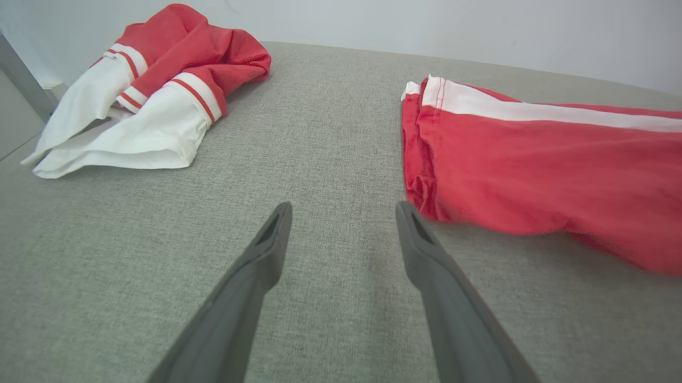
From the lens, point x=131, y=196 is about 17 centimetres away.
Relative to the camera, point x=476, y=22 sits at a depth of 49 centimetres.
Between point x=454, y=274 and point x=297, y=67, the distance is 30 centimetres.
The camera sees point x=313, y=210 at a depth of 16 centimetres.
